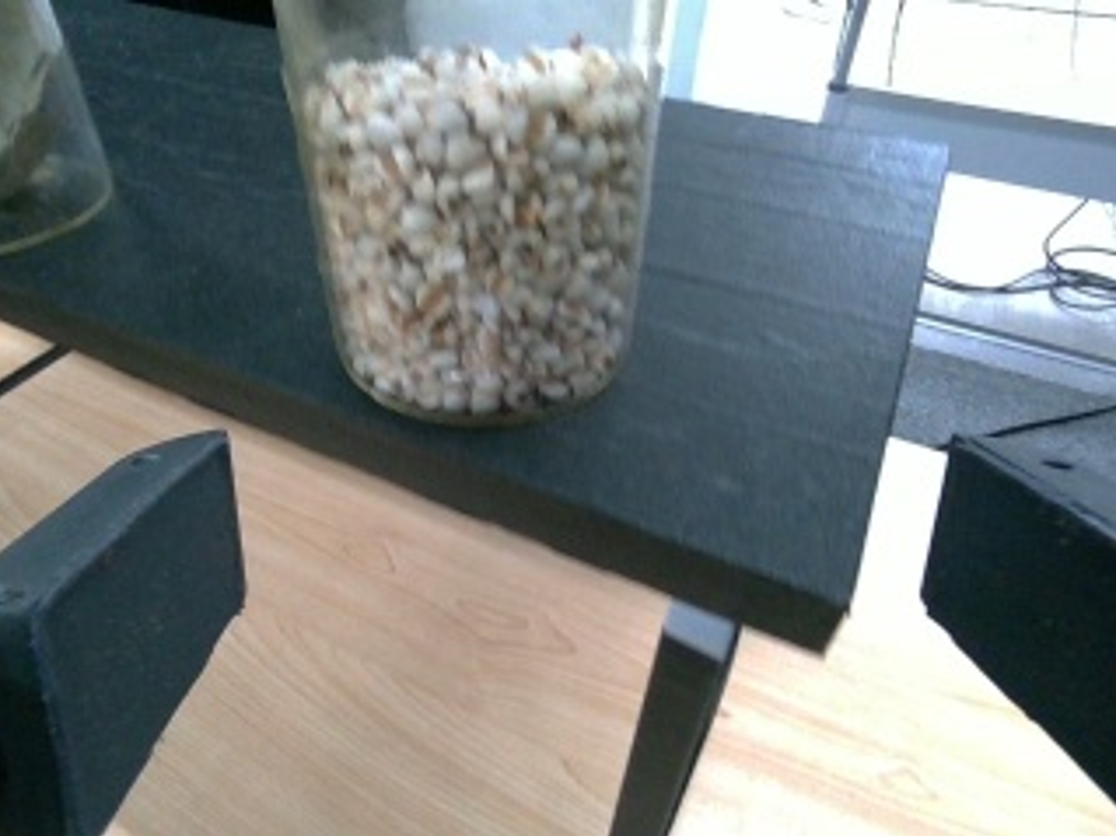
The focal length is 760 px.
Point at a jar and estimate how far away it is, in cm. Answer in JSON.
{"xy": [474, 103], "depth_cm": 11.3}
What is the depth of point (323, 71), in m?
0.12
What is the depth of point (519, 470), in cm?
13.8
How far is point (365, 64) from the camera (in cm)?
11.2
